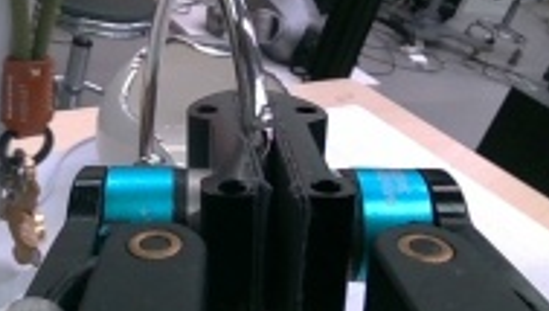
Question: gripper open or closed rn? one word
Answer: Closed

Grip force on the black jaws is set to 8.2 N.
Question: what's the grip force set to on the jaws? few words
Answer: 8.2 N

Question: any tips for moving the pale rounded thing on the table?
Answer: Gently, keep it upright

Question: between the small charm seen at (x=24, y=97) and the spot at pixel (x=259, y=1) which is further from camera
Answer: The spot at pixel (x=259, y=1)

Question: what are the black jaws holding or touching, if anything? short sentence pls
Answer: They look to be touching a shiny bent metal rod.

